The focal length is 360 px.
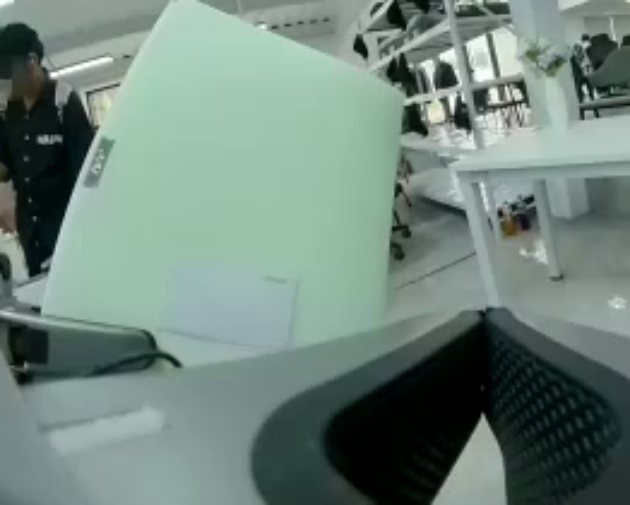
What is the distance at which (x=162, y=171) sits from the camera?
0.300 m

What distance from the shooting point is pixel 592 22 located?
588.1 centimetres

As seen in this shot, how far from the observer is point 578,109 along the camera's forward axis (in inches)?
67.71

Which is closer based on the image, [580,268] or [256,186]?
[256,186]

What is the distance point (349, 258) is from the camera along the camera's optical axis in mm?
333

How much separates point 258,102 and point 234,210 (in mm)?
96

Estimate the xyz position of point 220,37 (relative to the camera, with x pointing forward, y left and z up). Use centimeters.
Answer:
(31.4, 10.0, 18.3)

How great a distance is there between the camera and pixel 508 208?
206.4 centimetres

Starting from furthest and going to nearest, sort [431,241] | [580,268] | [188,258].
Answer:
[431,241] > [580,268] > [188,258]

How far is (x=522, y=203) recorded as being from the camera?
2.083m

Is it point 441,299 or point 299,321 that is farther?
point 441,299

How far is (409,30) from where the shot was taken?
2.478 metres

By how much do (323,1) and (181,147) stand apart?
521.2 cm

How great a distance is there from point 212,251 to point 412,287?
1.863 metres

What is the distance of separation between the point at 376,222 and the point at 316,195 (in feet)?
0.201

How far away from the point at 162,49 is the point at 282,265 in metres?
0.207

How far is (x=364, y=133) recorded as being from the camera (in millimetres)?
352

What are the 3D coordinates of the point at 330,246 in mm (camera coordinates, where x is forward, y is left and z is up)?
(329, -13, 5)

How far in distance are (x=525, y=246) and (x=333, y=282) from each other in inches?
78.39

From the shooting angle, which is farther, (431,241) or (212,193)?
(431,241)

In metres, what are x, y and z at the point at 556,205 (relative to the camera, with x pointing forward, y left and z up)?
(2.028, -1.544, 0.239)

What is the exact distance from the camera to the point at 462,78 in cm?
183.8

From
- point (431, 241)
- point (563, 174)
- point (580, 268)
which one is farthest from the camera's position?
point (431, 241)
